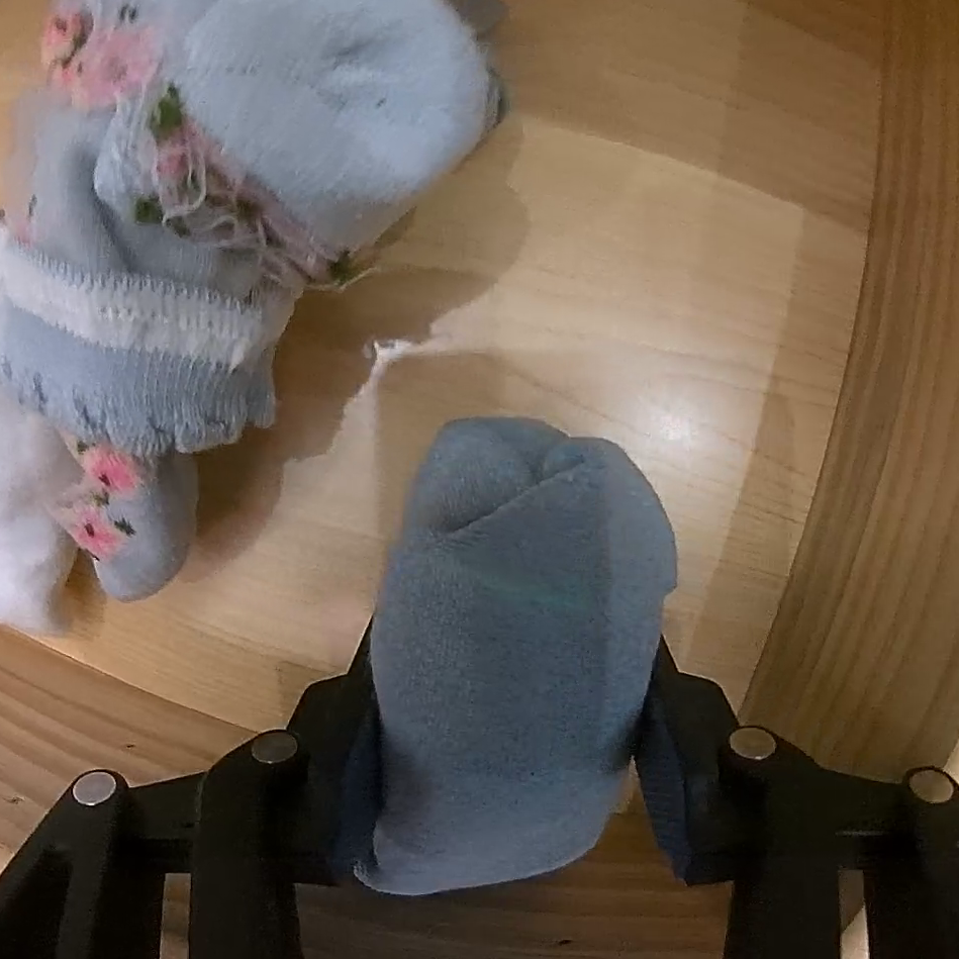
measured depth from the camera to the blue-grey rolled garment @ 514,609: 87 millimeters
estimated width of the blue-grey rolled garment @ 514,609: 44 millimeters
